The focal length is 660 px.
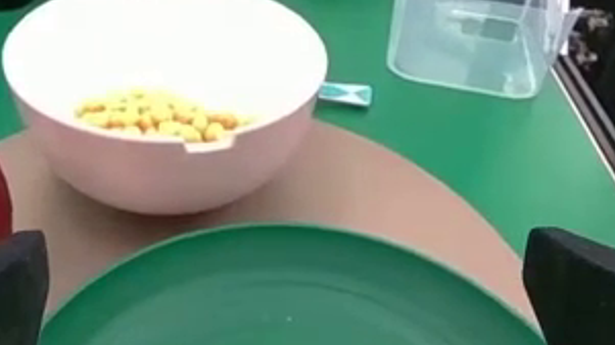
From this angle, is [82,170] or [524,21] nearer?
[82,170]

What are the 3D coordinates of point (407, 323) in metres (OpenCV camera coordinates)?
(0.048, 0.075, 0.340)

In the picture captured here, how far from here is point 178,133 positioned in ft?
1.278

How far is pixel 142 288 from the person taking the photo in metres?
0.317

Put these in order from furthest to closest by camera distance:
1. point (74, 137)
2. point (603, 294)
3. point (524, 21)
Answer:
point (524, 21)
point (74, 137)
point (603, 294)

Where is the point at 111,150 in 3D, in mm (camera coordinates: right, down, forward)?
(-94, -11, 308)

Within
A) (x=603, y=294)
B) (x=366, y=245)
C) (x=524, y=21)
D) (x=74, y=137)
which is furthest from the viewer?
(x=524, y=21)

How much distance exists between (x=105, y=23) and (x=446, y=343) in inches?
11.25

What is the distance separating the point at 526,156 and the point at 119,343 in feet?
1.082

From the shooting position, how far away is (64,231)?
37.7 cm

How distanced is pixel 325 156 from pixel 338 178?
24 millimetres

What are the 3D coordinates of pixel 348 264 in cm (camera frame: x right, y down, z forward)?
(2.0, 4.7, 35.1)

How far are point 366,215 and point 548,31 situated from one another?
0.219 meters

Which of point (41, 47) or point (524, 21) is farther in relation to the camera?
point (524, 21)

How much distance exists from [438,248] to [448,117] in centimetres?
15.0

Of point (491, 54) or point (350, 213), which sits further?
point (491, 54)

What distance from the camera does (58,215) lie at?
38.6cm

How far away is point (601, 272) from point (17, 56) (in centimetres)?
33.7

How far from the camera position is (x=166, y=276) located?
1.067ft

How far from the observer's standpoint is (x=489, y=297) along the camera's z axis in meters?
0.332

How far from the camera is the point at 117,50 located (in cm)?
43.4

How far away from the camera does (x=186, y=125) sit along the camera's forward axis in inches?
15.81

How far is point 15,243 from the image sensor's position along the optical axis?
0.311 feet
